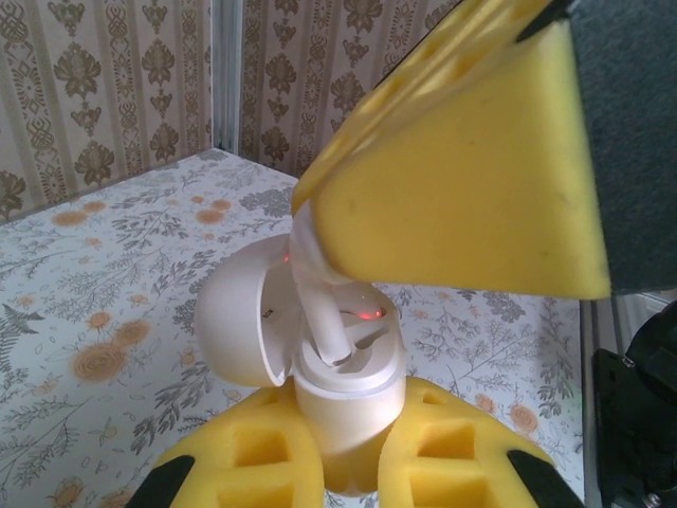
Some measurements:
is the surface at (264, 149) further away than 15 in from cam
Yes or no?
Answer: yes
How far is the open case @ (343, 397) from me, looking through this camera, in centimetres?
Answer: It's 6.5 cm away.
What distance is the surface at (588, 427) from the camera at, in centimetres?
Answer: Roughly 41.0 cm from the viewpoint.
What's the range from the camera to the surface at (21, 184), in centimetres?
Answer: Close to 55.7 cm.
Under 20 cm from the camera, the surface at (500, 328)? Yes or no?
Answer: no
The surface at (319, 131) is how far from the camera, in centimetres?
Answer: It's 78.4 cm away.
